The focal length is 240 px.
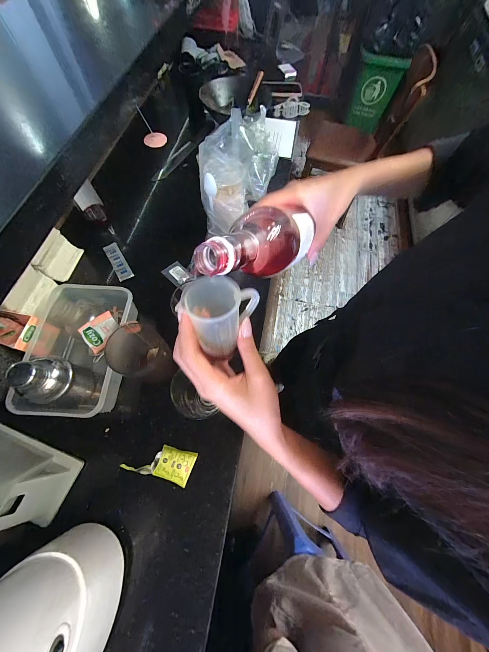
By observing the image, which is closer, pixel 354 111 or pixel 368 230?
pixel 368 230

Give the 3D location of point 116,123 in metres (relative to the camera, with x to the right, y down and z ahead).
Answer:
(-0.388, -0.612, 0.714)

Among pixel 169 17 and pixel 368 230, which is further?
pixel 368 230

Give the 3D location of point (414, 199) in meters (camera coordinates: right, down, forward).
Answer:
(0.272, -0.201, 0.378)

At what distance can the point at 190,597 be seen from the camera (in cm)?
36.9

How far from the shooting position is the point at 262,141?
631mm

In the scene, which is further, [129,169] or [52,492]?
[129,169]

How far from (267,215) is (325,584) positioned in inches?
31.36

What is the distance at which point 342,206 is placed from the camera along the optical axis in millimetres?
303

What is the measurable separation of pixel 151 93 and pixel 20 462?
1164 millimetres

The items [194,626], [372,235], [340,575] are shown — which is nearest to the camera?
[194,626]

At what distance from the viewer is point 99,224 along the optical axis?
66.6 cm

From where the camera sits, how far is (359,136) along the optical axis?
4.192ft

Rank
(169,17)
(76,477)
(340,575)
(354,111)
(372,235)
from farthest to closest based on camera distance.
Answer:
(354,111) > (372,235) > (169,17) > (340,575) > (76,477)

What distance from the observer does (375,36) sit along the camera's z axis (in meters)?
1.72

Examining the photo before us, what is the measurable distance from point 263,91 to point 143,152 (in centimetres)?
53.7

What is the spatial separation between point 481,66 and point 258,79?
5.056 ft

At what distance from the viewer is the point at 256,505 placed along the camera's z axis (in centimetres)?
112.2

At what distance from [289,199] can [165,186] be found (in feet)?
1.91

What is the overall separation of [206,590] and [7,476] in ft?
1.12

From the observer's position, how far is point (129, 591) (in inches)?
14.25

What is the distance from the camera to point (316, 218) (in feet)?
1.02

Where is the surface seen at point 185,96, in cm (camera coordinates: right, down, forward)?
(-22.7, -87.5, 90.0)
